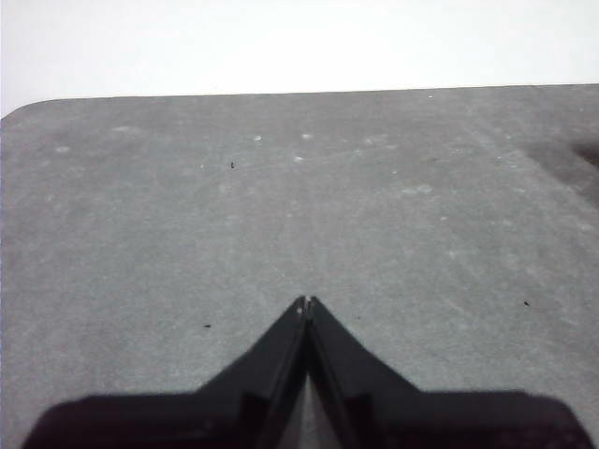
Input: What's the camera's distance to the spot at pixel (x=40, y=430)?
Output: 5.2 centimetres
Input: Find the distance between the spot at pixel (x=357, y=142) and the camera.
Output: 54.0 centimetres
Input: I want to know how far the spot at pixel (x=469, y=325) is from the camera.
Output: 28.0 centimetres
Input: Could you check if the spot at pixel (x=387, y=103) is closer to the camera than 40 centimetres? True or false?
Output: false
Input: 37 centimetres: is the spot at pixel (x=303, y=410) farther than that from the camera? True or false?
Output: false
